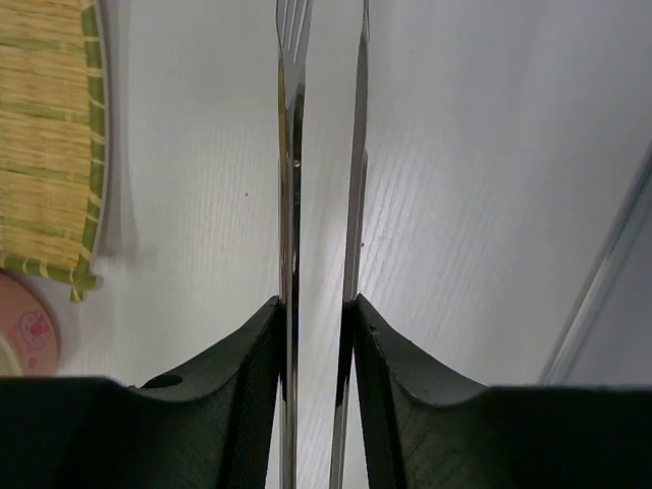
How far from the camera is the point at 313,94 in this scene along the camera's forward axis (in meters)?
0.218

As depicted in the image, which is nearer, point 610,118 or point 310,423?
point 610,118

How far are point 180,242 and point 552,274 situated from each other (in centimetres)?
23.6

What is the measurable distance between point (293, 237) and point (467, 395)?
19.2 cm

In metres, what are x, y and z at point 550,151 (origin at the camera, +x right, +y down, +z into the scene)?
(0.128, -0.055, 0.225)

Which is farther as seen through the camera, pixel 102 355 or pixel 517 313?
pixel 102 355

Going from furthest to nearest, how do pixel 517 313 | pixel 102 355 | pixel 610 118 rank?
pixel 102 355 > pixel 517 313 > pixel 610 118

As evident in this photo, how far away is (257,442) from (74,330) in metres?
0.248

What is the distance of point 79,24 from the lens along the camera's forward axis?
0.664 ft

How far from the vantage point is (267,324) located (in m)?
0.111

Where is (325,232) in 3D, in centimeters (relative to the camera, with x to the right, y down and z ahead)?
(0.0, -0.9, 24.6)

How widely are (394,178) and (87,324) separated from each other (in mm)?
229

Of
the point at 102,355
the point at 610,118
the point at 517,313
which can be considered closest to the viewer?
the point at 610,118

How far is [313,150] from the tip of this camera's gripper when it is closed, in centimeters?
11.0

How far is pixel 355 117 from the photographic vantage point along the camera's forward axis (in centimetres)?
22.2

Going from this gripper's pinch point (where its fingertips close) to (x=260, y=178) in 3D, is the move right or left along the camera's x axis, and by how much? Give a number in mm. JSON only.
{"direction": "left", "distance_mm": 35}

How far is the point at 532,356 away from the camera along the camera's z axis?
0.272m

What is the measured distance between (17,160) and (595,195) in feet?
1.112

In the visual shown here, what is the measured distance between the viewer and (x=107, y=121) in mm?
219

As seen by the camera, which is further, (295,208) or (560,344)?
(560,344)

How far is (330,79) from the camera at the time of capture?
21.5 cm

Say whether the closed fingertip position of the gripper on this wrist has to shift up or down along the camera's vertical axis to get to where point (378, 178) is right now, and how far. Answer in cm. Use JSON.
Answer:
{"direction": "up", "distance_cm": 6.0}

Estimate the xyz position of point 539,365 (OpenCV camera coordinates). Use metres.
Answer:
(0.148, 0.081, 0.274)

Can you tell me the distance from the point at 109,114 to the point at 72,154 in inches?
1.23

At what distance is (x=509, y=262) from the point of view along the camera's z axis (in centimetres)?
24.9

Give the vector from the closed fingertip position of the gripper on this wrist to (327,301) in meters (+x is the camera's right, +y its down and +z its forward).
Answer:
(0.005, 0.015, 0.113)

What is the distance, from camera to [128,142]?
230 millimetres
